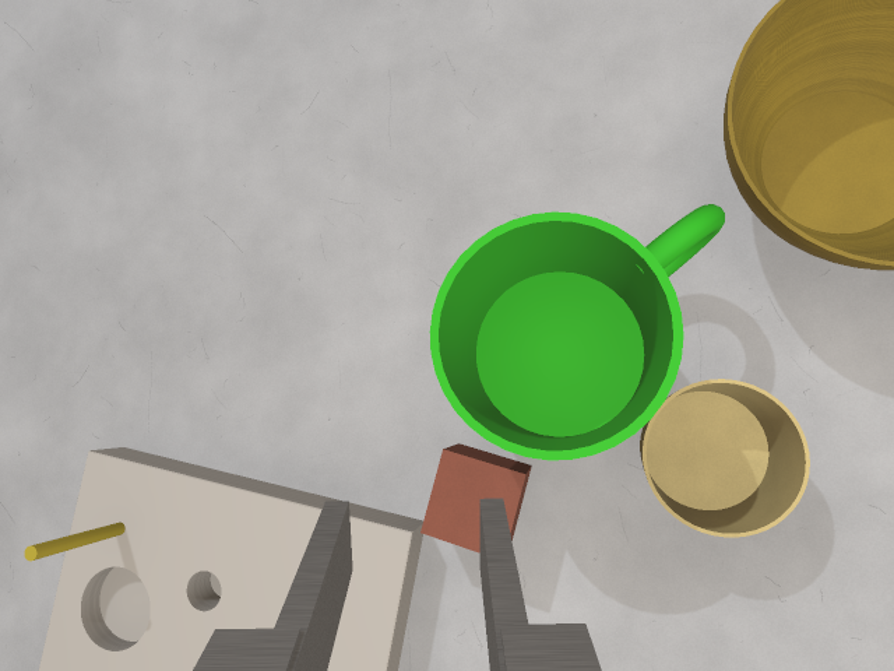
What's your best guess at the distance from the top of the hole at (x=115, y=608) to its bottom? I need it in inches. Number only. 0.5
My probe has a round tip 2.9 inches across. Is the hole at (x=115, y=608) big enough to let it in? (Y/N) N.
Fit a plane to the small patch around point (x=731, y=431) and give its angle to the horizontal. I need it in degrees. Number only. 0
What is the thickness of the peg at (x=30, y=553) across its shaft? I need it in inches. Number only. 0.2
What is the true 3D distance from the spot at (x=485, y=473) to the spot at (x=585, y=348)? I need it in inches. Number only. 2.9
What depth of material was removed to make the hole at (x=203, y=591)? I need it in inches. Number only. 0.7
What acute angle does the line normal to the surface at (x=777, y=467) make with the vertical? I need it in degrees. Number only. 85
